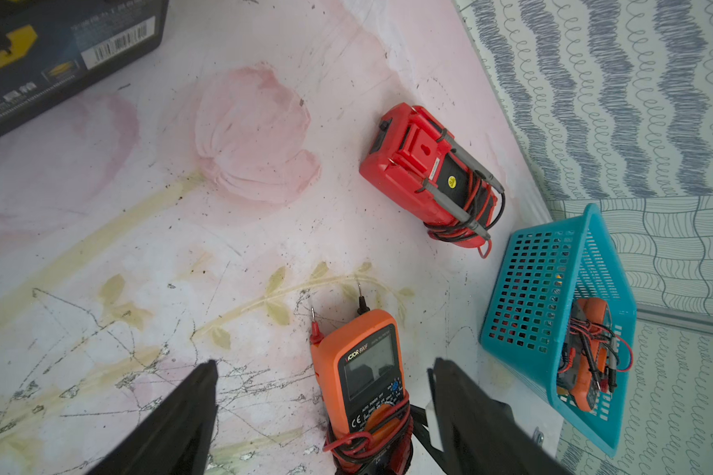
Operator: Suppose the image is cut down the middle and the two halves trade places. Would the part of the teal basket seen at (560, 265) then sit in the right-hand half?
Robot: No
Operator: After a vertical flip of this frame, where would the teal basket seen at (560, 265) appear: right or left?
Robot: Right
